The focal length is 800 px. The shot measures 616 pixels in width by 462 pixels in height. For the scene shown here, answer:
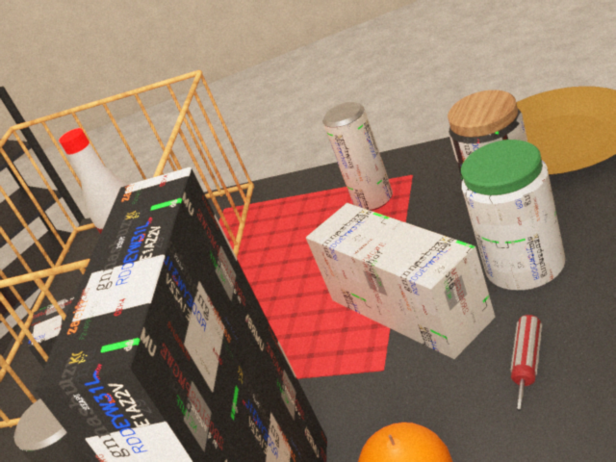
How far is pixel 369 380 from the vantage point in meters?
0.784

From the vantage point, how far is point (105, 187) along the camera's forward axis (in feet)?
3.116

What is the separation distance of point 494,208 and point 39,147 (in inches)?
58.40

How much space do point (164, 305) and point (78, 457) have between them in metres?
0.304

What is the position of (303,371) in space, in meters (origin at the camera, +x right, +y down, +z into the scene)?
(-0.004, 0.145, 0.825)

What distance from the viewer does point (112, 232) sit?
1.755 feet

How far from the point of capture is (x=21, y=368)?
3.285 feet

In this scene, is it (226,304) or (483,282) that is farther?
(483,282)

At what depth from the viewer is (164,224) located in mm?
519

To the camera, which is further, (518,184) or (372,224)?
(372,224)

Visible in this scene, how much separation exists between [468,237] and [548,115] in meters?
0.244

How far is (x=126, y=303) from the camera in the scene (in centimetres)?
46.1

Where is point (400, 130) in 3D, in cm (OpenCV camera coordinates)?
(31.0, -33.5, 265.7)

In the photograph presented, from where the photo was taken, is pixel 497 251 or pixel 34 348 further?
pixel 34 348

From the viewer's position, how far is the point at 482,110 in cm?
82.4

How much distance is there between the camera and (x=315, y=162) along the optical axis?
268.2 centimetres

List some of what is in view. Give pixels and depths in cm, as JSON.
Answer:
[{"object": "jar", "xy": [513, 214], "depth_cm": 74.9}, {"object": "screwdriver", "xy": [526, 353], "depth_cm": 71.6}, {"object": "box", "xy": [173, 345], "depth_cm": 47.1}]

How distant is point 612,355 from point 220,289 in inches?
14.46
